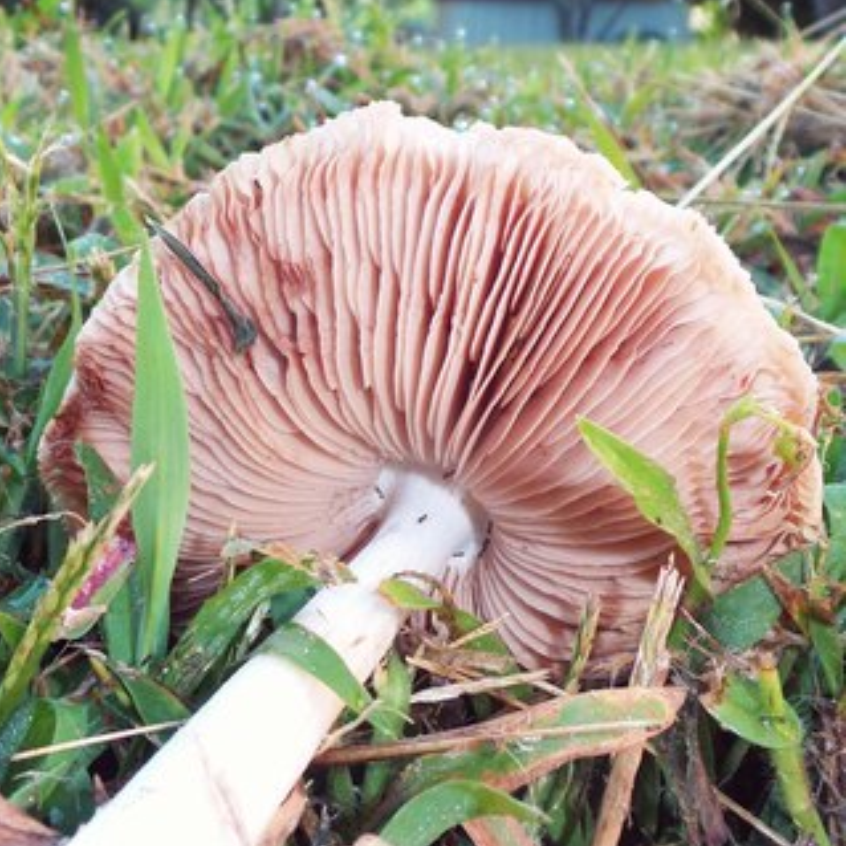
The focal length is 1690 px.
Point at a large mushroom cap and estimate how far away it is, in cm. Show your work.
Position in the image: (457, 364)
Edge pixels: (96, 311), (812, 423)
Size in pixels = √((812 − 96)² + (423 − 311)²) = 725 px
Physical size ≈ 8.7 cm
Distance from the camera = focal length × physical size / size in pixels = 1690 × 8.7 / 725 = 20.3 cm
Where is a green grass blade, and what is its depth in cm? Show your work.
Position in the image: (157, 454)
Edge pixels: (147, 247), (157, 656)
Size in pixels = √((157 − 147)² + (656 − 247)²) = 409 px
Physical size ≈ 4.9 cm
Distance from the camera = focal length × physical size / size in pixels = 1690 × 4.9 / 409 = 20.2 cm
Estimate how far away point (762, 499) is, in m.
0.204
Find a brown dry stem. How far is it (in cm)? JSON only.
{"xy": [605, 828], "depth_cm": 20.0}
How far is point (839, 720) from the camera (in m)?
0.203
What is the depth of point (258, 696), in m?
0.200
